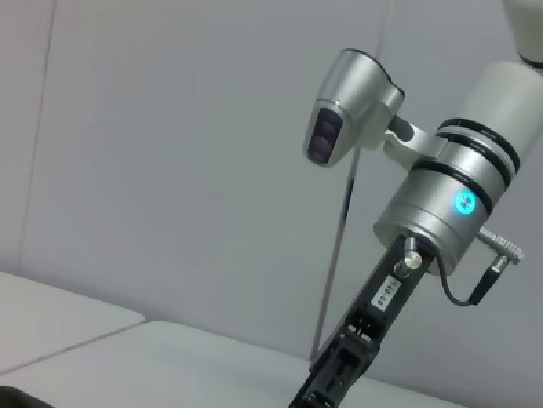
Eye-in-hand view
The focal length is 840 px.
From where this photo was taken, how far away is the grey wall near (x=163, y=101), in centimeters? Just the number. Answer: 88.2
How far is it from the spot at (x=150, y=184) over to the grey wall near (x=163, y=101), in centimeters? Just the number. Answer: 8.8
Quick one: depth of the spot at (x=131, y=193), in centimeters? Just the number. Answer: 90.2
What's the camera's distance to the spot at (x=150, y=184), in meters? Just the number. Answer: 0.894
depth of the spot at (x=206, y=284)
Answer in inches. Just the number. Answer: 34.8
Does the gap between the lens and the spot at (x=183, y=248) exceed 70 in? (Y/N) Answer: N
